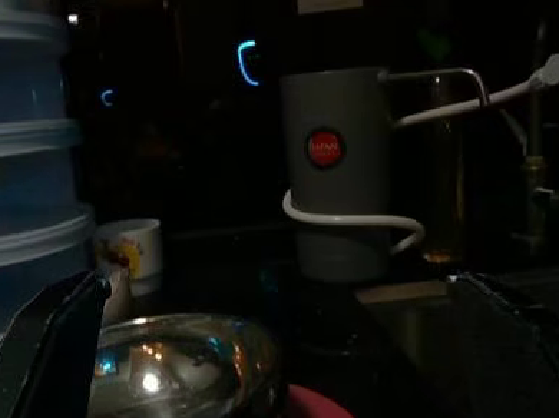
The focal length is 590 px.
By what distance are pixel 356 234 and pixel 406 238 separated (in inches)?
2.44

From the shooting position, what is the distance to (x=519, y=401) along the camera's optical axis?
0.08 metres

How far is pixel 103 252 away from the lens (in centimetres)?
66.5

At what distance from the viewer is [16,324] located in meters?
0.08

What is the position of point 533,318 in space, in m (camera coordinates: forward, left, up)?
(0.086, -0.036, -0.016)

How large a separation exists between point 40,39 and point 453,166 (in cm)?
46.7

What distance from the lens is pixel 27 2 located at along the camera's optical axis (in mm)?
575

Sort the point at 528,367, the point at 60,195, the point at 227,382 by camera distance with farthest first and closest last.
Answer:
the point at 60,195 → the point at 227,382 → the point at 528,367

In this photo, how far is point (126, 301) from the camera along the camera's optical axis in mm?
573

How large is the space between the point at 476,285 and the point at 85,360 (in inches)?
2.64

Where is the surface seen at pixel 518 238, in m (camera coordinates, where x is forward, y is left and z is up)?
(0.762, -0.304, -0.038)

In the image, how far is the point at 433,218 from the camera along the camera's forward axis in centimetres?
70.3

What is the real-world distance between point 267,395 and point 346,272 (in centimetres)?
38.2

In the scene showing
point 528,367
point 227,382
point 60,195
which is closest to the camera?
point 528,367

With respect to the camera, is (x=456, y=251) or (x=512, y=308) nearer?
(x=512, y=308)

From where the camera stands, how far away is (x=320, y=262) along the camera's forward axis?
2.213ft

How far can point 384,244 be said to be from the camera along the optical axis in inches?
26.06

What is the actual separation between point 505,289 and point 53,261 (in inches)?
21.11

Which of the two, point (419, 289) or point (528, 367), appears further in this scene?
point (419, 289)

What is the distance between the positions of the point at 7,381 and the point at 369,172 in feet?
1.94

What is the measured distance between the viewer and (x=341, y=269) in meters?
0.66

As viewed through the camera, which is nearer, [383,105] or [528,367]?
[528,367]

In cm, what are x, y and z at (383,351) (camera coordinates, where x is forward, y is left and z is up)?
(51.4, -9.1, -12.5)
